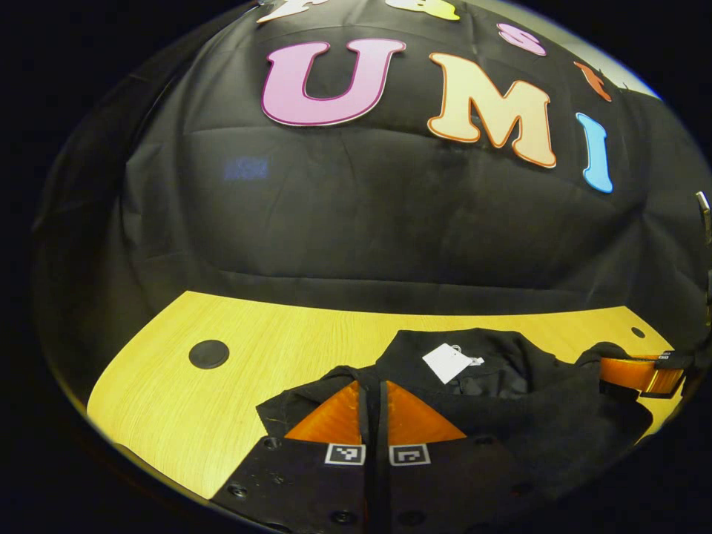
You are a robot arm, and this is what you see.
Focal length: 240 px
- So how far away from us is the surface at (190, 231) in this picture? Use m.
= 0.416
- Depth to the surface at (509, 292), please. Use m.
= 0.411
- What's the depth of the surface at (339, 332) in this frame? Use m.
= 0.261
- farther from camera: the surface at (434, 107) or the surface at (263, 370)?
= surface at (434, 107)
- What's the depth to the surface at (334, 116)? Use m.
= 0.340
